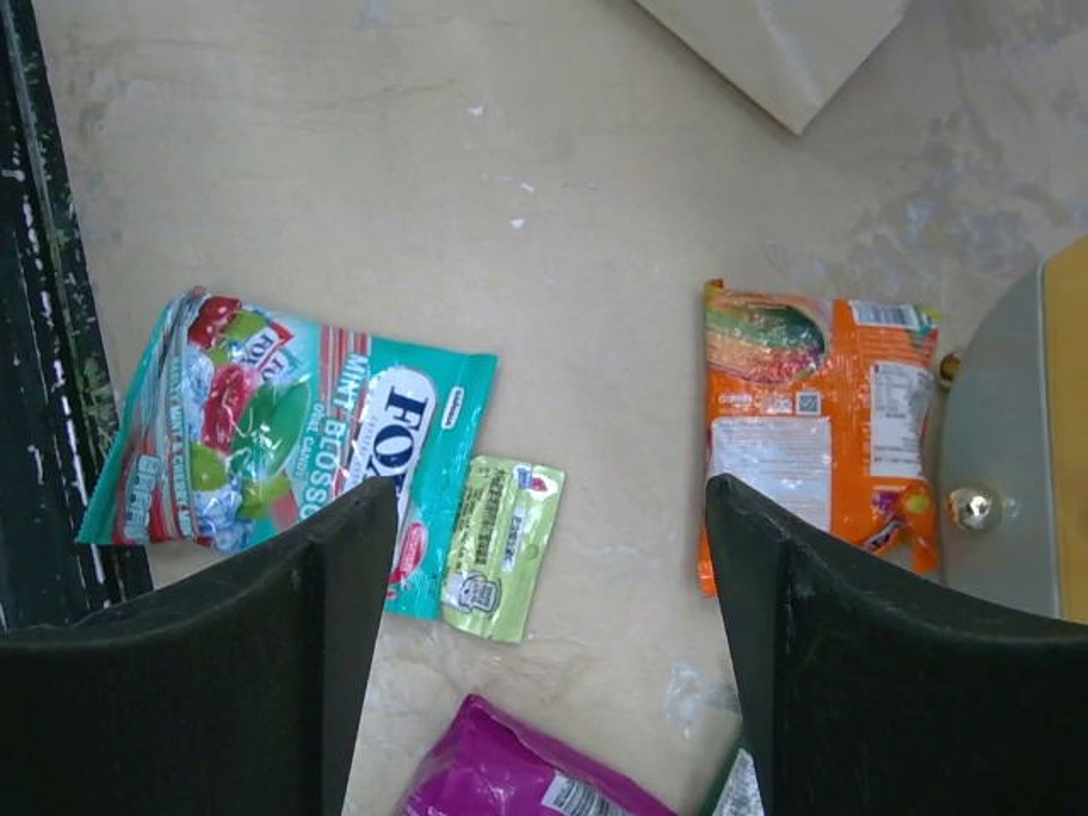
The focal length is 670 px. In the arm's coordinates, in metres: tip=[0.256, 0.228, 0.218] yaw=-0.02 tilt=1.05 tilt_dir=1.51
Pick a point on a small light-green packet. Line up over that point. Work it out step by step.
Small light-green packet: at (512, 497)
Going straight down, the gripper lands at: (526, 507)
Error right in the picture ~ -0.007 m
Error up in the picture ~ 0.005 m
Picture right, in the arm's axes = (cos(yaw), sin(yaw)) = (cos(-0.02), sin(-0.02)) = (1.000, -0.020)
Picture up, in the arm's axes = (-sin(yaw), cos(yaw)) = (0.020, 1.000)
Move = error right * picture right + error up * picture up = -0.007 * (1.000, -0.020) + 0.005 * (0.020, 1.000) = (-0.007, 0.005) m
New position = tip + move = (0.256, 0.228) + (-0.007, 0.005) = (0.249, 0.233) m
Distance to move = sqrt((-0.007)**2 + 0.005**2) = 0.009 m
Lined up to begin with (within 0.02 m)? 0.009 < 0.02, so yes
